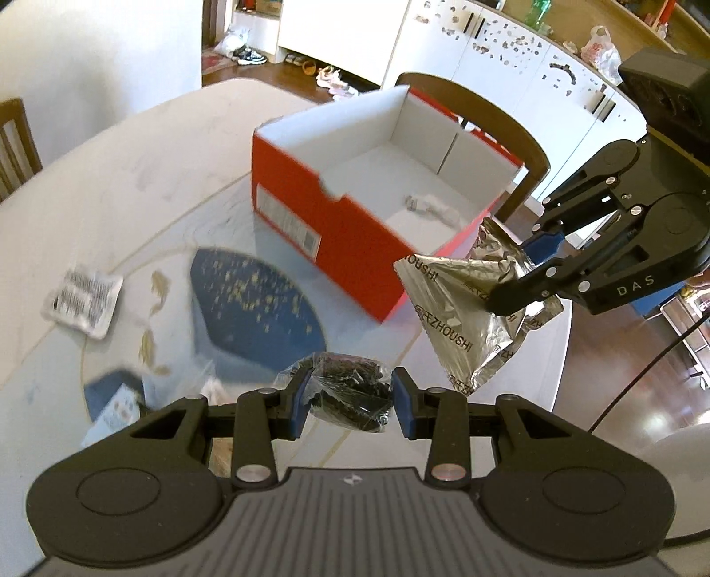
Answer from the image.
Operator: What distance separates the spot at pixel 199,364 from the camera?
Robot: Roughly 28.0 cm
Operator: Depth reading at the spot at pixel 171,67?
Robot: Roughly 89.9 cm
Operator: the spot at pixel 506,405 further than 5 cm from cam
Answer yes or no.
Robot: Yes
Operator: Taking the spot at pixel 569,52 as the reference, how far behind it is the spot at pixel 464,69 in depth?
Robot: Roughly 42.4 cm
Operator: i need the depth for the spot at pixel 165,230
Robot: Roughly 34.2 cm
